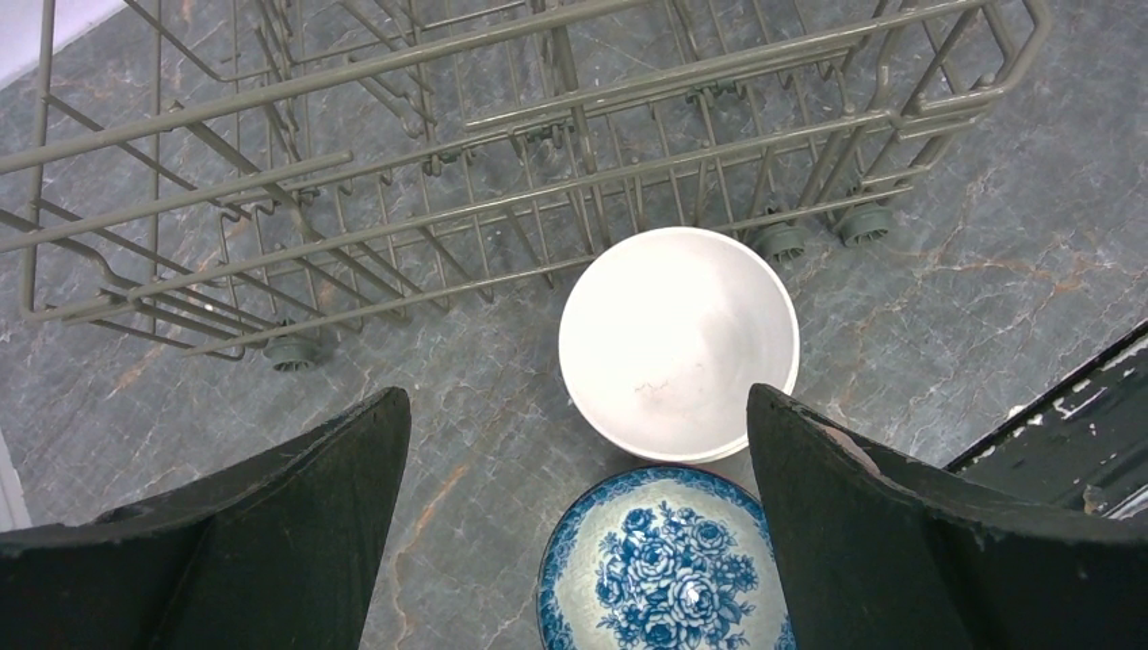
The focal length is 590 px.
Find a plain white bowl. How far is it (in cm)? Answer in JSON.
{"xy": [680, 318], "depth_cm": 31.6}
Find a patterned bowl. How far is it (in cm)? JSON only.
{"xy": [659, 569], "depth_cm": 30.2}
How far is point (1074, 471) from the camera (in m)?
0.33
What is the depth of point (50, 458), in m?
0.43
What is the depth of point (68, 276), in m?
0.47
